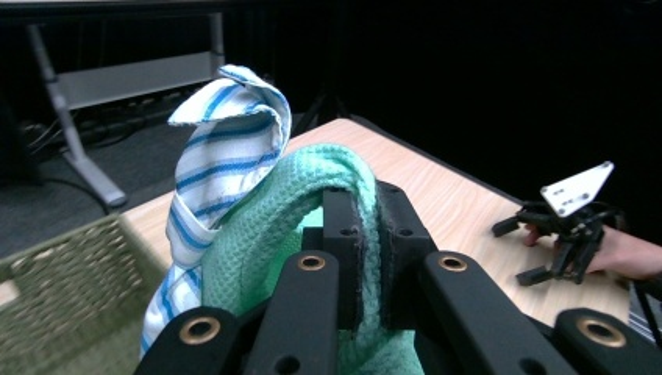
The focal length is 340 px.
Question: what depth is the green cloth @ column 266, row 227 at
Answer: 10.4 cm

Question: What's the camera depth reading for pixel column 114, row 33?
Answer: 153.2 cm

Question: What's the distance to pixel column 586, row 294 from the camera position?
Answer: 47.5 cm

Question: Tell me how far into the scene pixel column 625, row 278 sits, measured from the camera.
Answer: 51.0 cm

Question: How much distance separates the camera from pixel column 470, row 328?
Answer: 5.4 cm

Question: Estimate depth: pixel column 169, row 182.
Answer: 150.4 cm

Question: The green cloth @ column 266, row 227 and pixel column 470, row 328: distance?
Answer: 6.7 cm

Question: the depth at pixel column 525, row 227?
Answer: 53.4 cm

